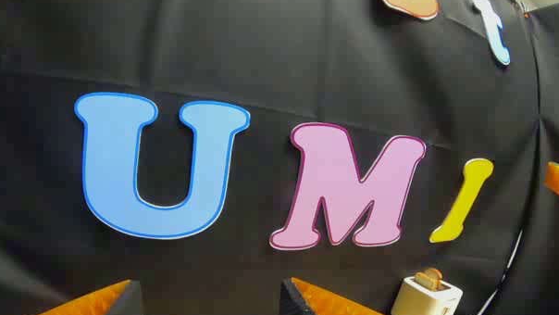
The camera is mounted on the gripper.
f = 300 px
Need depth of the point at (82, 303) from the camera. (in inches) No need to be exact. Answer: 3 in.
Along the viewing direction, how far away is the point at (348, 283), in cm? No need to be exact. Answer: 68 cm.
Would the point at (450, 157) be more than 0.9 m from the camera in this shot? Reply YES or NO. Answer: NO.
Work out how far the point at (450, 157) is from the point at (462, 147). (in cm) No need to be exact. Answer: 4 cm.
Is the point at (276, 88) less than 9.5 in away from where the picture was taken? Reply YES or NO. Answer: NO.
